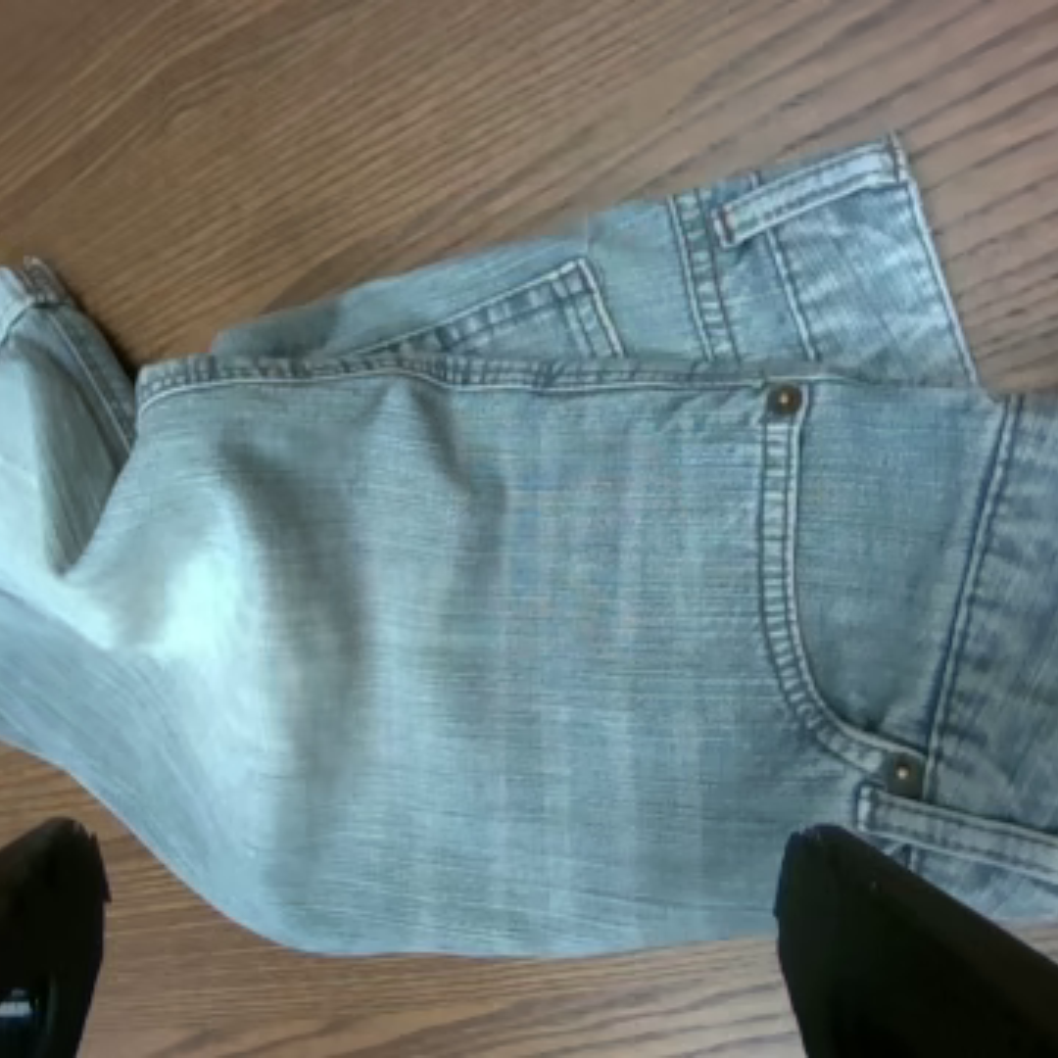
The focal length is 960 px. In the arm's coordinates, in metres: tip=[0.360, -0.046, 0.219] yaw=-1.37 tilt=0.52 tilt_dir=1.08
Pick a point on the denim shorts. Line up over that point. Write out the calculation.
Denim shorts: pixel (568, 574)
Spot straight below the gripper: (725, 578)
Error right in the picture ≈ -0.050 m
Error up in the picture ≈ -0.003 m
Picture right, in the arm's axes = (cos(yaw), sin(yaw)) = (cos(-1.37), sin(-1.37)) = (0.199, -0.980)
Picture up, in the arm's axes = (-sin(yaw), cos(yaw)) = (0.980, 0.199)
Move = error right · picture right + error up · picture up = -0.050 · (0.199, -0.980) + (-0.003) · (0.980, 0.199) = (-0.013, 0.048) m
Target = tip + move = (0.360, -0.046) + (-0.013, 0.048) = (0.347, 0.002) m
Length of the move = √((-0.013)² + 0.048²) = 0.050 m
Already lined up (within 0.02 m)? 0.050 ≥ 0.02, so no
